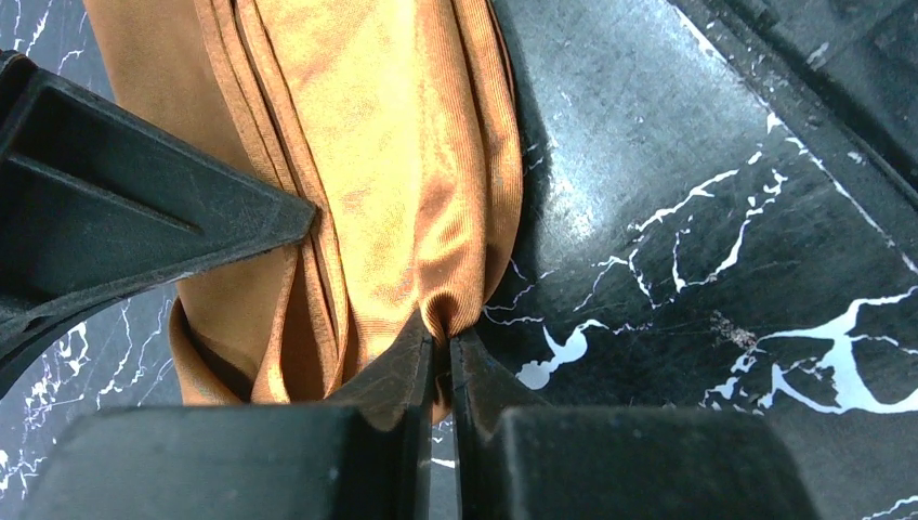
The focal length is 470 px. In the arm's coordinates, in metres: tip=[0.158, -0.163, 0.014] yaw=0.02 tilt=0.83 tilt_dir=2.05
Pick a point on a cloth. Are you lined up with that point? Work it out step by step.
Cloth: pixel (342, 96)
Where the gripper would land if it went straight down: (443, 320)
Offset right in the image ≈ -0.038 m
Offset up in the image ≈ 0.072 m
Image right, in the arm's axes = (cos(yaw), sin(yaw)) = (cos(0.02), sin(0.02)) = (1.000, 0.020)
Image up, in the arm's axes = (-sin(yaw), cos(yaw)) = (-0.020, 1.000)
Move = offset right × image right + offset up × image up = -0.038 × (1.000, 0.020) + 0.072 × (-0.020, 1.000) = (-0.039, 0.071) m
Goal = tip + move = (0.158, -0.163) + (-0.039, 0.071) = (0.119, -0.092) m
Length of the move = √((-0.039)² + 0.071²) = 0.081 m
Lined up (within 0.02 m)? 0.081 ≥ 0.02, so no
